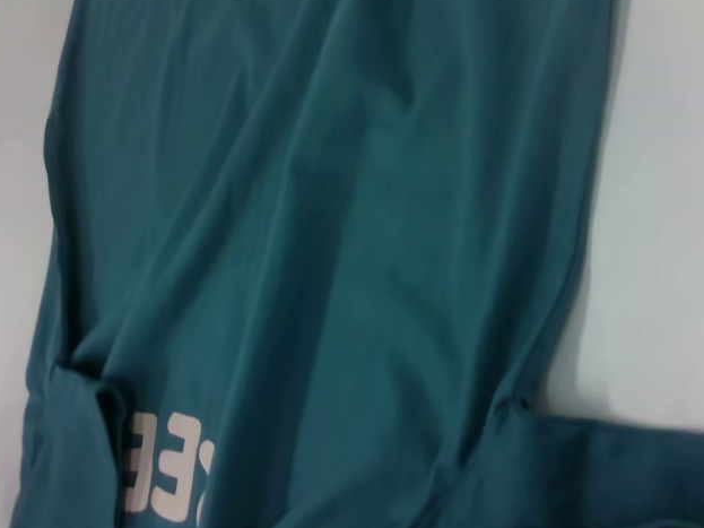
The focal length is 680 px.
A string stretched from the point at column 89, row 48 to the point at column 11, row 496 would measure 357 mm.
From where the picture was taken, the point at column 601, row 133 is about 243 mm away.
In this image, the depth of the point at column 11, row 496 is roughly 500 mm.
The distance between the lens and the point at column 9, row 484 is 507 mm.
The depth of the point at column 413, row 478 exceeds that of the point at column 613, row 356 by 37 mm.
